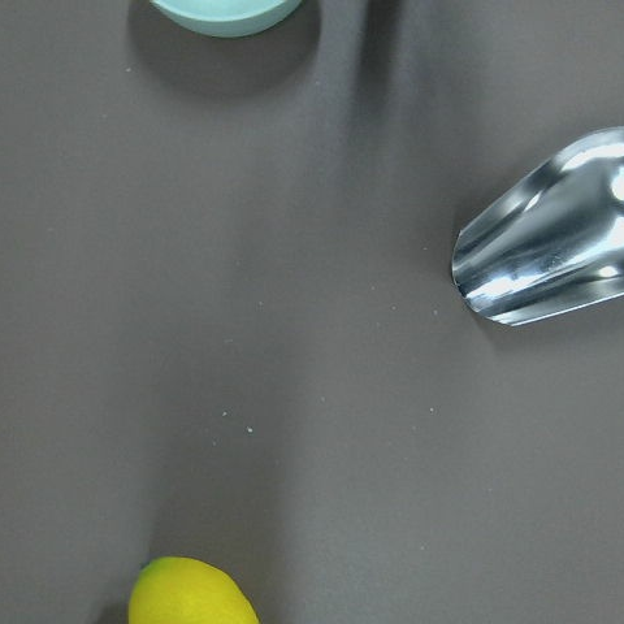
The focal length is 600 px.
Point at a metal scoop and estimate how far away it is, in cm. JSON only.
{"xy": [607, 217], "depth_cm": 37.0}
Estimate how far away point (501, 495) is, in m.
0.381
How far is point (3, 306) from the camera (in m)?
0.404
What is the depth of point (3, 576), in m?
0.388
